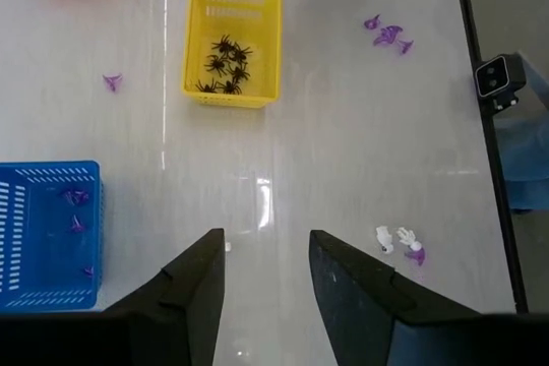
**The blue basket at pixel x=40, y=275 would fall on which page of a book spread, left or right, if the image is printed as-is?
Options: right | left**
left

**Which half of a non-mirrored copy of this photo contains the blue basket at pixel x=40, y=275, right or left?
Options: left | right**
left

